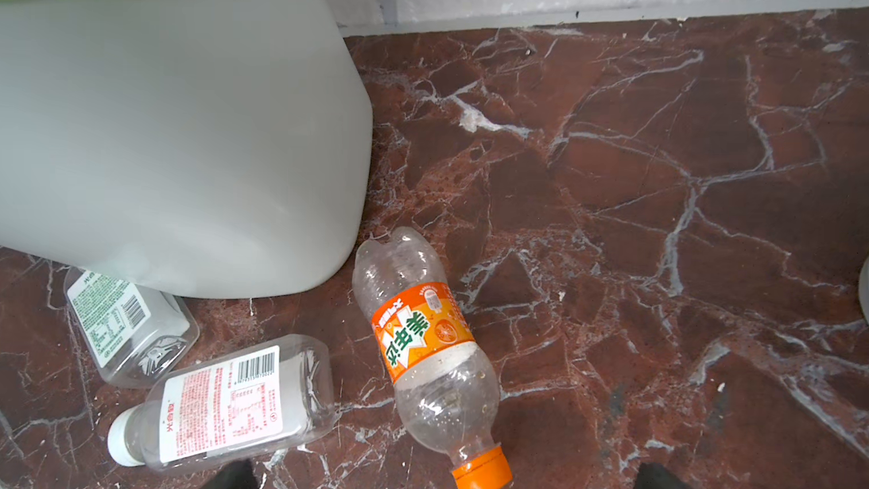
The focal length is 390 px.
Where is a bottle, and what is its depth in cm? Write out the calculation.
Pixel: (439, 368)
Endpoints: (393, 384), (477, 344)
Apparent size = √((477 − 393)² + (384 − 344)²) = 93 px
Actual size ≈ 5.3 cm
Depth = focal length × actual size ÷ apparent size = 390 × 5.3 ÷ 93 = 22.2 cm
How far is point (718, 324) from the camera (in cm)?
23.9
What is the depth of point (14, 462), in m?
0.342
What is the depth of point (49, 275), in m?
0.417
